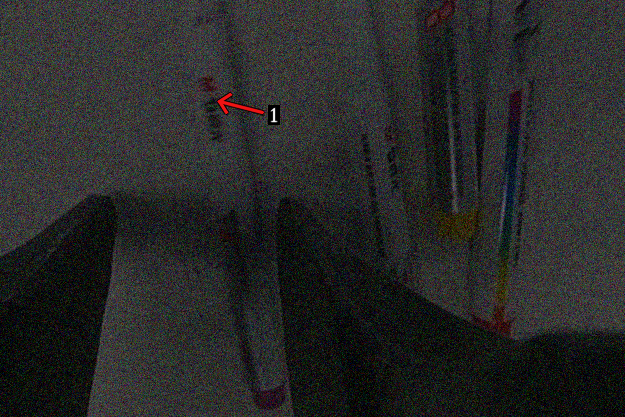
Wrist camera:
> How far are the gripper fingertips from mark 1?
About 2.8 centimeters
